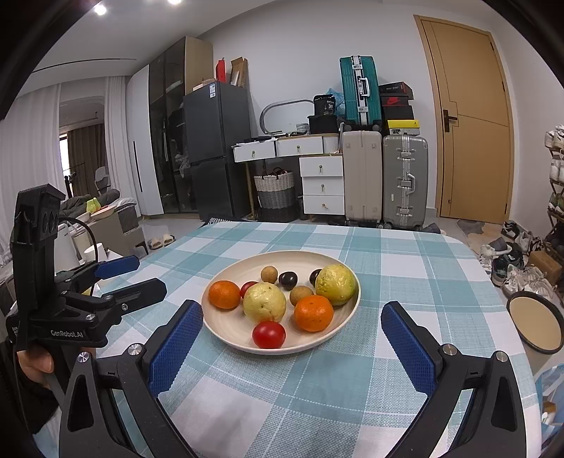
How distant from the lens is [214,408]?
14.9 centimetres

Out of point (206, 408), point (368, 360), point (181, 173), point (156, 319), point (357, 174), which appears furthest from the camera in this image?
point (181, 173)

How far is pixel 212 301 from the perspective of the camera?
10.43 inches

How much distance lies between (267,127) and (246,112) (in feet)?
1.03

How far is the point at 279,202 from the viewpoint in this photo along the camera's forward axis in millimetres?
2079

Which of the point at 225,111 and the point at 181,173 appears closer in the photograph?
the point at 225,111

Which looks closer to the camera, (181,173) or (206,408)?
(206,408)

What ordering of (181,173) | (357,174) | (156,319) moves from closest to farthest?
1. (156,319)
2. (357,174)
3. (181,173)

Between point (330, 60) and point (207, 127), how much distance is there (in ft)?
4.81

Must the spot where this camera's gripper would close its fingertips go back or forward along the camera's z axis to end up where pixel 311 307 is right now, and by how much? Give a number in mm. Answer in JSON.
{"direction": "forward", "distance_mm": 99}

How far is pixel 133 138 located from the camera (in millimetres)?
2559

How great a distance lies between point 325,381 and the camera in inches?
6.92

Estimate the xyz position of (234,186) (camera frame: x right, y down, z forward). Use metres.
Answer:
(-0.591, -0.585, 2.115)

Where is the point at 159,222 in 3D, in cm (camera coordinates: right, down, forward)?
(-190.3, -30.1, 267.5)

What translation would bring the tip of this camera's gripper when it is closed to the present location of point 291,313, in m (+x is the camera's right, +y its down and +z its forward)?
(-0.002, 0.053, 0.136)

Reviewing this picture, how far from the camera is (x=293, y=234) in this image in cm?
51.3

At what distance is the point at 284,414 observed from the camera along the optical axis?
146 mm

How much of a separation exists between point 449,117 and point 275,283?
233.2 centimetres

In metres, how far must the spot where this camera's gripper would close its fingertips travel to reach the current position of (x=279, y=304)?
0.11

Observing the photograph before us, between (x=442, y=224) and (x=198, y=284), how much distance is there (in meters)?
2.17

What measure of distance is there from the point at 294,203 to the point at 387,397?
6.880 feet

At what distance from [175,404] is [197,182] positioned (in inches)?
94.26

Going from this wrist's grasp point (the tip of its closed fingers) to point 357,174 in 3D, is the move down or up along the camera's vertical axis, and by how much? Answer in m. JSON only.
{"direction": "up", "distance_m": 0.617}

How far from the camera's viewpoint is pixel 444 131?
1.52 meters

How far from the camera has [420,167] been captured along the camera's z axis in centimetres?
146.6

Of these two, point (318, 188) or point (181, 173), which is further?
point (181, 173)

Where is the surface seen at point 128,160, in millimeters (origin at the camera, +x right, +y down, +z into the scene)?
(-2868, -1449, 2773)
